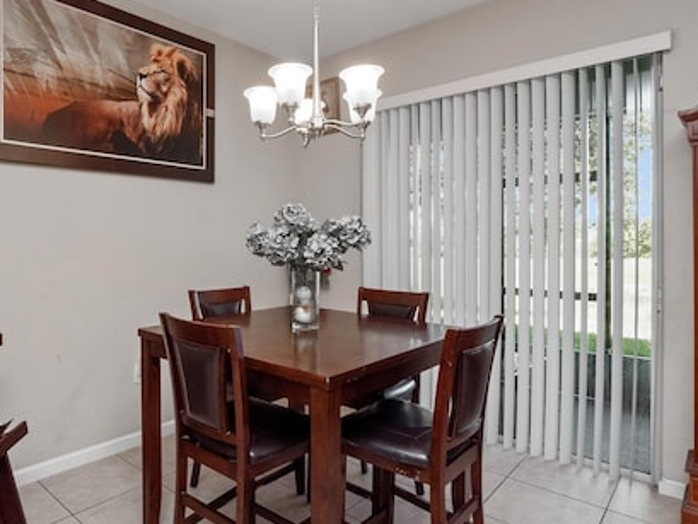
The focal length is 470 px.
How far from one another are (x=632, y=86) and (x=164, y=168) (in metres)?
2.65

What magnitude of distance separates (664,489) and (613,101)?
1944 mm

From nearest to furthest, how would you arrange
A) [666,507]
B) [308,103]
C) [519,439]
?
[308,103], [666,507], [519,439]

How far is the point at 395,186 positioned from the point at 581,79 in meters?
1.24

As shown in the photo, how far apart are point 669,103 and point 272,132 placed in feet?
8.17

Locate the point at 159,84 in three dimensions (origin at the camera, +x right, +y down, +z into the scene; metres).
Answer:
(-1.20, -1.12, 2.71)

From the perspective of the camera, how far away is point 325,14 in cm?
296

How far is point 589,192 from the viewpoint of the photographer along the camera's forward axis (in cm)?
277

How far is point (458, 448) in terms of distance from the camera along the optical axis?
170cm

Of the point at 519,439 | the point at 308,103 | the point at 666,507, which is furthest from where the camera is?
the point at 519,439

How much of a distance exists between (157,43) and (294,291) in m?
1.87

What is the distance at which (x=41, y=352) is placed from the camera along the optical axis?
2266 mm

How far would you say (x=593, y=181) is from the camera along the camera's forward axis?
9.06 feet

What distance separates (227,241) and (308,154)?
109cm

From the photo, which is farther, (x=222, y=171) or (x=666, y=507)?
(x=222, y=171)

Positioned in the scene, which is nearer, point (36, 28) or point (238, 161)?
point (36, 28)

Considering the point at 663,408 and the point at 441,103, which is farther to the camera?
the point at 441,103

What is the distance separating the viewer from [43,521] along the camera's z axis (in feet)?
6.42

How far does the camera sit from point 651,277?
8.70 feet

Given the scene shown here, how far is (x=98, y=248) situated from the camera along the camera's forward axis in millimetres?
2497

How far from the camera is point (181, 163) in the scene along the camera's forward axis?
291 centimetres

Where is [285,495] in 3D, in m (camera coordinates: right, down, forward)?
(-0.33, 1.14, 2.35)

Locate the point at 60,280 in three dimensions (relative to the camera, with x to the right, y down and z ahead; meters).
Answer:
(-1.57, 0.10, 2.32)
